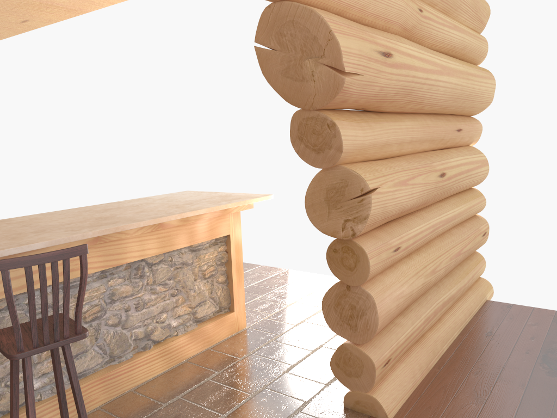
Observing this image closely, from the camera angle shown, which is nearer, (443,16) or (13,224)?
(13,224)

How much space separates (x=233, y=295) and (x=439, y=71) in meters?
2.60

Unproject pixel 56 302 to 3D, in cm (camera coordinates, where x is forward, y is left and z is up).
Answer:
(233, 107, -45)

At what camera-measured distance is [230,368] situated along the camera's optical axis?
12.6 ft

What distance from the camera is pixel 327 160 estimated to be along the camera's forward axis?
284cm

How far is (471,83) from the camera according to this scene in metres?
4.31

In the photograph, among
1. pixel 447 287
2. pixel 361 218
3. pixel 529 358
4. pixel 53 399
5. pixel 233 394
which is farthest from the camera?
pixel 447 287

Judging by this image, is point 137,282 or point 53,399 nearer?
point 53,399

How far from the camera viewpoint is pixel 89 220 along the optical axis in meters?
3.56

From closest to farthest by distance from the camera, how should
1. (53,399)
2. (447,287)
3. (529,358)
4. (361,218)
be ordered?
(361,218) < (53,399) < (529,358) < (447,287)

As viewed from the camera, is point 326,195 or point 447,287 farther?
point 447,287

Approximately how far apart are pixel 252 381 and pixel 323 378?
0.54 meters

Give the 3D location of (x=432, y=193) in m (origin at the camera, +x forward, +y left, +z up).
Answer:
(3.71, -1.18, 0.12)

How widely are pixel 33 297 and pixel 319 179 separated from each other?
1.68m

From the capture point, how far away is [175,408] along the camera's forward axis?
3303mm

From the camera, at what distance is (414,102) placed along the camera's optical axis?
346 centimetres

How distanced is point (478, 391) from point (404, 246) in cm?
114

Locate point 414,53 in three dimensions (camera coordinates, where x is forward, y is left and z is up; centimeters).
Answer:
(325, -92, 105)

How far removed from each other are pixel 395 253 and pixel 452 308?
168 centimetres

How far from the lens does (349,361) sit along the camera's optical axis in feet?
10.4

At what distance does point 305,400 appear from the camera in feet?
10.9

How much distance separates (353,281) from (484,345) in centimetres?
180

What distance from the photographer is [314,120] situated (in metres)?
2.73
